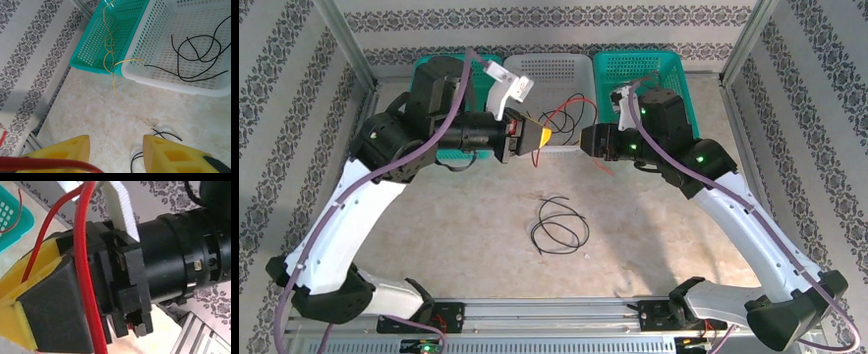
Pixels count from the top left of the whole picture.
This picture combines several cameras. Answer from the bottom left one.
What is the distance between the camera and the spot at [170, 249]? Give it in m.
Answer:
0.214 m, roughly.
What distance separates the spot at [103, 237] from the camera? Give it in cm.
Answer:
Its depth is about 20.6 cm.
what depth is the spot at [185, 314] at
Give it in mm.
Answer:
About 835 mm from the camera.
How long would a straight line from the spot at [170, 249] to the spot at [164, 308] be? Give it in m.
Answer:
Best guess: 0.653 m.
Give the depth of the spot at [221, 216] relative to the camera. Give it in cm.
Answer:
Its depth is about 21.1 cm.
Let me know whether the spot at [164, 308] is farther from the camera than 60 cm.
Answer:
Yep
